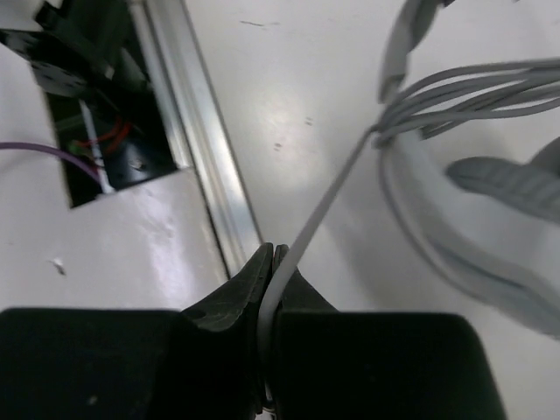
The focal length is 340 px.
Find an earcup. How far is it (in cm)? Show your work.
Position in the image: (526, 187)
Edge pixels: (501, 201), (515, 163)
Size in the image = √((515 − 501)² + (201 − 163)²) = 40 px
Actual size ≈ 1.9 cm
Depth = focal length × actual size / size in the image = 340 × 1.9 / 40 = 16.1 cm
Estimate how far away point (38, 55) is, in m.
0.229
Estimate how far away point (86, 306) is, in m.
0.323
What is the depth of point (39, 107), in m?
0.356
